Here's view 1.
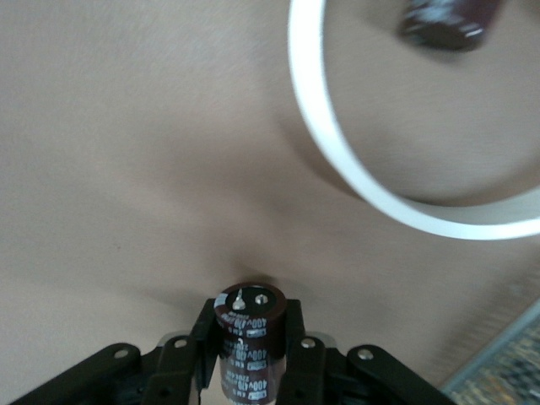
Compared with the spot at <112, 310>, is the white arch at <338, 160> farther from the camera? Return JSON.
{"result": false}
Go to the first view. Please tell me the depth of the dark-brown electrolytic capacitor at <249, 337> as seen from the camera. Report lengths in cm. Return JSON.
{"result_cm": 12.8}
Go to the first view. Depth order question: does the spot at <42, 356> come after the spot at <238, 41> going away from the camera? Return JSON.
{"result": true}
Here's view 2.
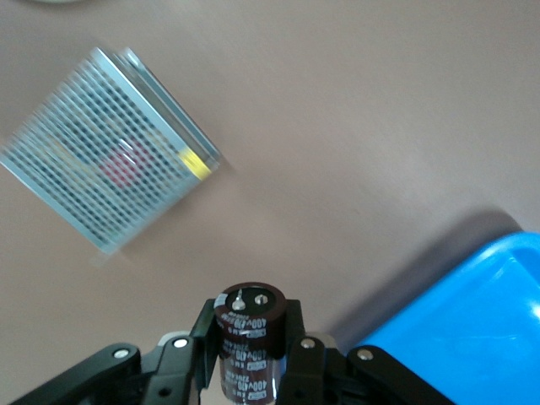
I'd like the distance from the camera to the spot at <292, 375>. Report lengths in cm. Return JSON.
{"result_cm": 9.3}
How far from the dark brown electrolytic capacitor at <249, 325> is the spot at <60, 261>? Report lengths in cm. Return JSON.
{"result_cm": 25.0}
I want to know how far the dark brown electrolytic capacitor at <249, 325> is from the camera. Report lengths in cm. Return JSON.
{"result_cm": 12.8}
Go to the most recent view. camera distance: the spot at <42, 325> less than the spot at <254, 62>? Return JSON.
{"result": false}
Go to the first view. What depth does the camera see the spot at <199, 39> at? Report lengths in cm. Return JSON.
{"result_cm": 13.5}
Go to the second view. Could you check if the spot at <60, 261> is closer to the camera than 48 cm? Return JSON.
{"result": true}
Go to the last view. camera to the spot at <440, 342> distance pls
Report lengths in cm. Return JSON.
{"result_cm": 34.1}
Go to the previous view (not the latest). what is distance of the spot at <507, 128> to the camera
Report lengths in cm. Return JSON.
{"result_cm": 14.8}
